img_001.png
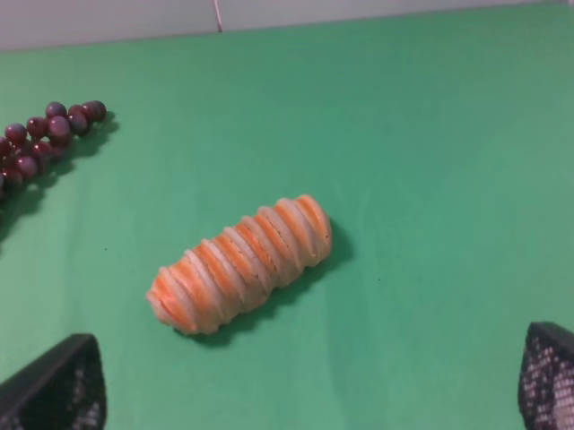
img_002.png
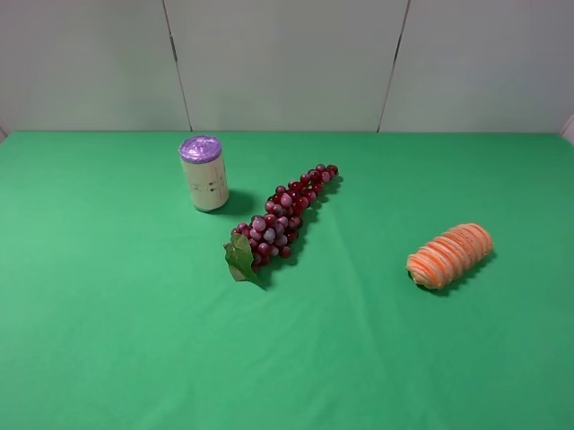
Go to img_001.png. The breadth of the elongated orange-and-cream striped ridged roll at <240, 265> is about 6cm.
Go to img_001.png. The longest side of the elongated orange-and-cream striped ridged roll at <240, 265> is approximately 14cm.
